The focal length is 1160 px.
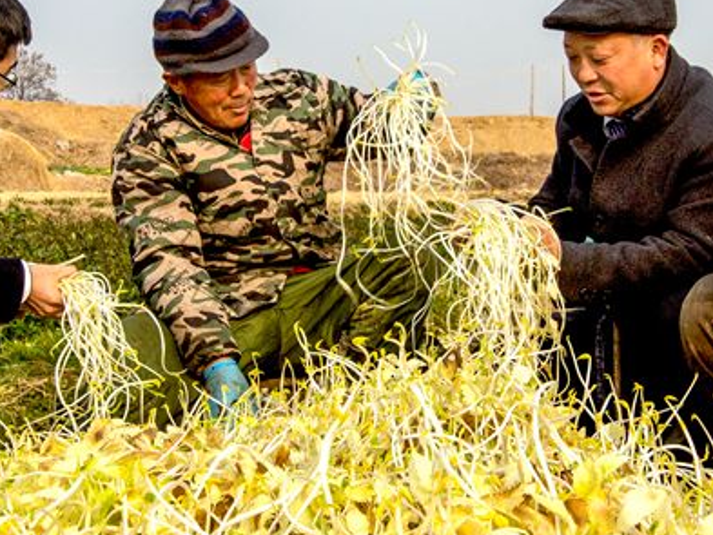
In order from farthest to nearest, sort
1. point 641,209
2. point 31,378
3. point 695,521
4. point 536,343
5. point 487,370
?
point 31,378
point 641,209
point 536,343
point 487,370
point 695,521

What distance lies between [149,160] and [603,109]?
1375 millimetres

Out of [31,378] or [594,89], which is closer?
[594,89]

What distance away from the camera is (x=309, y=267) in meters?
3.82

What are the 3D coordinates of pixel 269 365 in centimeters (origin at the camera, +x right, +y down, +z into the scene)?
(-27, 30, 361)

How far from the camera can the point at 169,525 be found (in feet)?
4.95

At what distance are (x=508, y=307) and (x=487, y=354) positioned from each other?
54 centimetres

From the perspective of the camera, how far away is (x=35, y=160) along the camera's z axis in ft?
52.3

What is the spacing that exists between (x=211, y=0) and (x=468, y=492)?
233cm

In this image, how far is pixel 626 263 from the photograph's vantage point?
310 centimetres

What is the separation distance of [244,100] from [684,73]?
4.32 ft

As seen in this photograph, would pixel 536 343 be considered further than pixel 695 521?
Yes

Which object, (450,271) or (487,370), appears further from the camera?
(450,271)

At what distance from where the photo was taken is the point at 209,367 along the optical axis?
3262mm

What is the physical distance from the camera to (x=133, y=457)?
1696mm

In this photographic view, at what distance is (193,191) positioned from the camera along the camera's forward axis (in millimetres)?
3661

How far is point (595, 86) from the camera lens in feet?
10.4

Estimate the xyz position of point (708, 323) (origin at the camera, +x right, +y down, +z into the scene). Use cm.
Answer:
(88, 14, 284)

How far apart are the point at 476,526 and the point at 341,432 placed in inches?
19.0

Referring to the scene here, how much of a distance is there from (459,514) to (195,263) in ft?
7.67

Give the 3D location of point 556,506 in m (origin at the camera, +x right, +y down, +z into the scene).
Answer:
(0.23, 0.28, 1.35)

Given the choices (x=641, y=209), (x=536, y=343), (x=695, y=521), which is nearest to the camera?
(x=695, y=521)

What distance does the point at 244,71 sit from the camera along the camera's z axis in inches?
138
